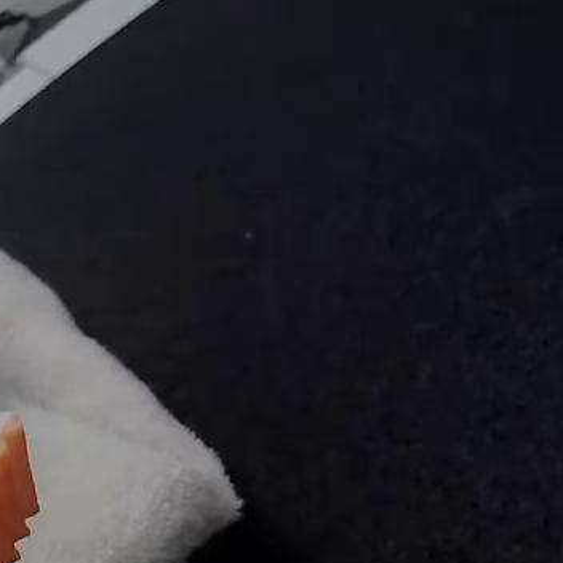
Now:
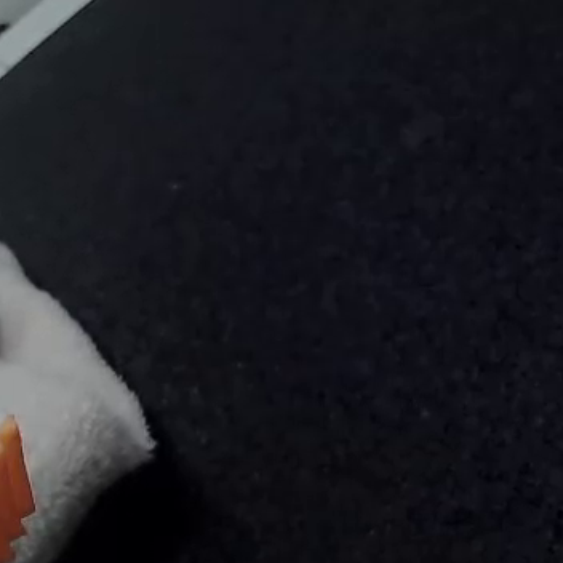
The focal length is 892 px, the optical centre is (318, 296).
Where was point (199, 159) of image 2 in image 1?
[274, 207]
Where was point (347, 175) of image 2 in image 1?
[438, 244]
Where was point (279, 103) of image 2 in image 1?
[358, 155]
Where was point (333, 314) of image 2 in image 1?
[430, 393]
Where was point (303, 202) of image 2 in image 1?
[392, 269]
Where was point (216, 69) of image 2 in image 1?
[286, 109]
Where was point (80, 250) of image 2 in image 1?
[146, 292]
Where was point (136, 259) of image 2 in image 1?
[210, 310]
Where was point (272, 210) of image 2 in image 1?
[359, 273]
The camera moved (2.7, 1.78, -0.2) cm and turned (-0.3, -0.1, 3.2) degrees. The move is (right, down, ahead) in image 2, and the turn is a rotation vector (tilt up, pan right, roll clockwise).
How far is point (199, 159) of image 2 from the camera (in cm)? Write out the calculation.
Match in image 1: (274, 207)
Lens distortion: small
Corrected for the turn = (274, 207) rotated by (0.3, 0.1, -3.2) degrees = (271, 205)
Shift in x = 271 − 199 = 72 px
Pixels from centre = 271 − 318 = -47 px
Depth = (focal length × move right − pixels from centre × move ahead) / shift = (892 × 2.7 − (-47) × (-0.2)) / 72 = (2408.4 − 9.4) / 72 = 2399 / 72 = 33.3 cm
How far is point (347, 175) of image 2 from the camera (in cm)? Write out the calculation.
Match in image 1: (438, 244)
Lens distortion: small
Corrected for the turn = (438, 244) rotated by (0.3, 0.1, -3.2) degrees = (436, 233)
Shift in x = 436 − 347 = 89 px
Pixels from centre = 436 − 318 = 118 px
Depth = (focal length × move right − pixels from centre × move ahead) / shift = (892 × 2.7 − 118 × (-0.2)) / 89 = (2408.4 − (-23.6)) / 89 = 2432 / 89 = 27.3 cm
